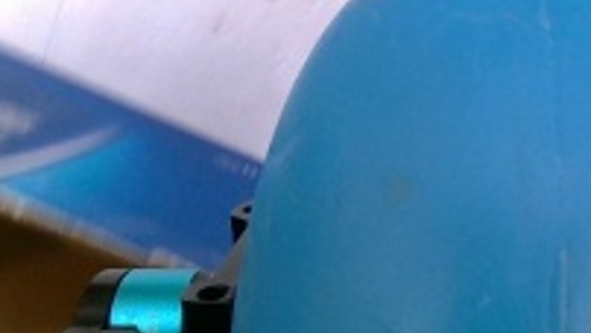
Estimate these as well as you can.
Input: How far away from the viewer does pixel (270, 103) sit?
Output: 36.7 cm.
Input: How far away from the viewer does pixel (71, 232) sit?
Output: 21.8 cm.
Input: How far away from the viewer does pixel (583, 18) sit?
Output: 7.1 cm.
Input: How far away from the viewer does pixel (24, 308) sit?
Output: 33.2 cm.
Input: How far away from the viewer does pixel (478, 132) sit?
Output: 6.5 cm.
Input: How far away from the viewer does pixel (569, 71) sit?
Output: 6.7 cm.
